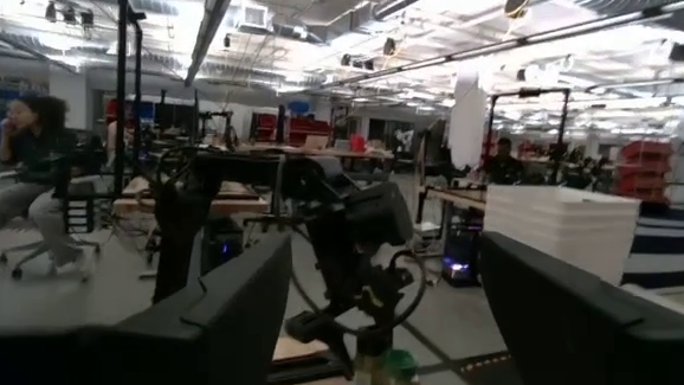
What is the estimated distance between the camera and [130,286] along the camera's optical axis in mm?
3050

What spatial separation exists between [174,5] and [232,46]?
1.068 meters

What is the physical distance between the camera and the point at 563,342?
0.070 metres

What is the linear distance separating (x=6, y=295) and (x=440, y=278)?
3408 millimetres

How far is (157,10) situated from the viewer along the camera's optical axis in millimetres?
4597

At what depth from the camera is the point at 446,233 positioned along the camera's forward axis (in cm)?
373.2

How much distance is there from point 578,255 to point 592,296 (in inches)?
48.05

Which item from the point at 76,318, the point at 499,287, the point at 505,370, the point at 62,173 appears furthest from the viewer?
the point at 76,318

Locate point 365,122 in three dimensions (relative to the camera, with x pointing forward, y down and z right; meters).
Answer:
(5.821, -1.062, 0.355)

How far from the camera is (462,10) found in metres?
4.546

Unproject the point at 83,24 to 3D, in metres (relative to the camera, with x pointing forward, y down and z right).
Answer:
(4.985, -2.198, -3.378)

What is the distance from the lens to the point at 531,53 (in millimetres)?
5118

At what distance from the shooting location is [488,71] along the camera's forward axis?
5388mm

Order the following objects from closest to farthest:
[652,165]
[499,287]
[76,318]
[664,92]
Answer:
[499,287] → [76,318] → [652,165] → [664,92]

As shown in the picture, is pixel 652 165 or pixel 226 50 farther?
pixel 226 50

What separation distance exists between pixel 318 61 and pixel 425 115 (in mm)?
1808

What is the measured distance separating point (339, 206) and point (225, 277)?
0.403 meters

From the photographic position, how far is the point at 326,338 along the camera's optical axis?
0.467 m

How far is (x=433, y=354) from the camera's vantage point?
2.386 metres

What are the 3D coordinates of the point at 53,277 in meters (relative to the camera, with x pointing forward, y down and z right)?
(3.056, 0.672, -2.272)

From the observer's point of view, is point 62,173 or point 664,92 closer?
point 62,173

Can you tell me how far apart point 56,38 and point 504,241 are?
6494 millimetres

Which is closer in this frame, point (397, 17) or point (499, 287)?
point (499, 287)
